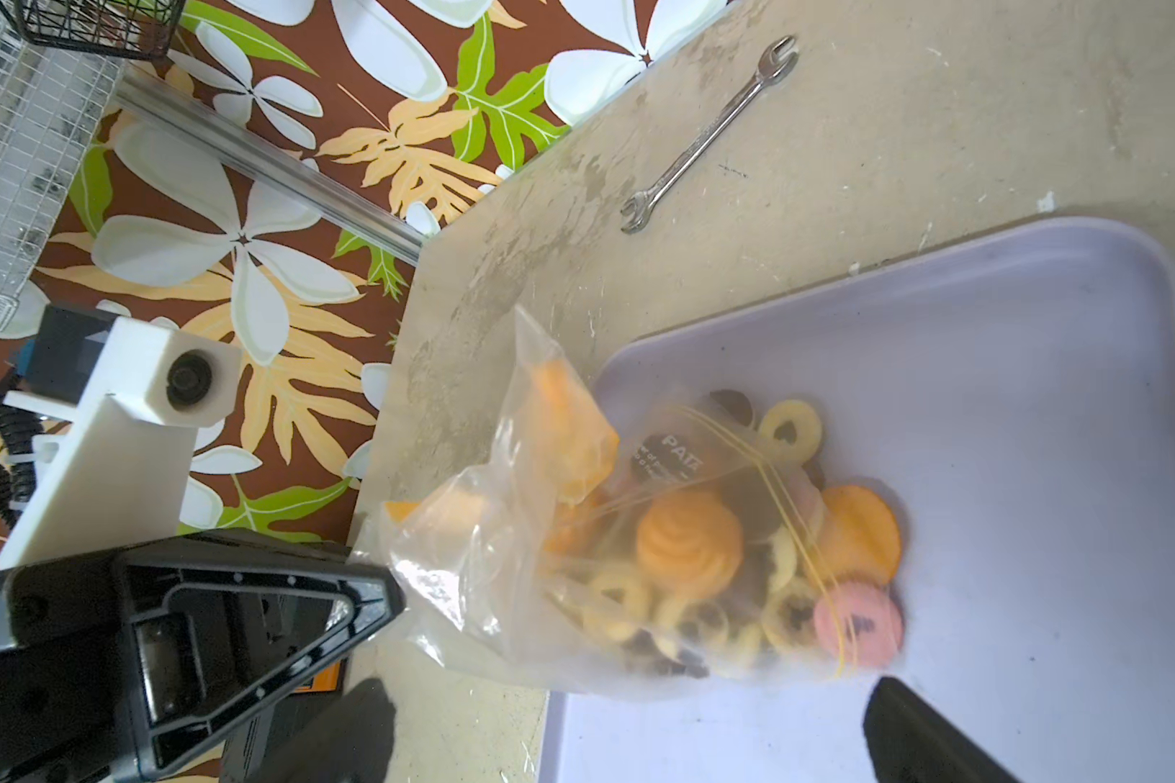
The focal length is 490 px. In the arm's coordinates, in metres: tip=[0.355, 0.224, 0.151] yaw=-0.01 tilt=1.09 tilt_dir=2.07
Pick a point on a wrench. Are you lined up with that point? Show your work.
Wrench: pixel (780, 55)
Where the gripper would land if it went straight down: (871, 689)
Offset right in the image ≈ 0.014 m, ignoring height (the point only appears left of the landing spot because of the viewpoint)
Offset up in the image ≈ 0.333 m
Image right, in the arm's axes = (cos(yaw), sin(yaw)) = (cos(-0.01), sin(-0.01)) = (1.000, -0.010)
Image up, in the arm's axes = (-sin(yaw), cos(yaw)) = (0.010, 1.000)
Move = offset right * image right + offset up * image up = 0.014 * (1.000, -0.010) + 0.333 * (0.010, 1.000) = (0.017, 0.333) m
Target = tip + move = (0.355, 0.224) + (0.017, 0.333) = (0.372, 0.557) m
Length of the move = sqrt(0.017^2 + 0.333^2) = 0.333 m
Lined up (within 0.02 m)? 0.333 >= 0.02, so no
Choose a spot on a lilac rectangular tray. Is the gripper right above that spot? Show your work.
Lilac rectangular tray: pixel (996, 367)
Where the gripper would land if it went straight down: (871, 689)
Offset right in the image ≈ 0.067 m
Offset up in the image ≈ 0.104 m
Image right, in the arm's axes = (cos(yaw), sin(yaw)) = (cos(-0.01), sin(-0.01)) = (1.000, -0.010)
Image up, in the arm's axes = (-sin(yaw), cos(yaw)) = (0.010, 1.000)
Move = offset right * image right + offset up * image up = 0.067 * (1.000, -0.010) + 0.104 * (0.010, 1.000) = (0.068, 0.103) m
Target = tip + move = (0.355, 0.224) + (0.068, 0.103) = (0.423, 0.327) m
Length of the move = sqrt(0.068^2 + 0.103^2) = 0.123 m
Lined up (within 0.02 m)? 0.123 >= 0.02, so no
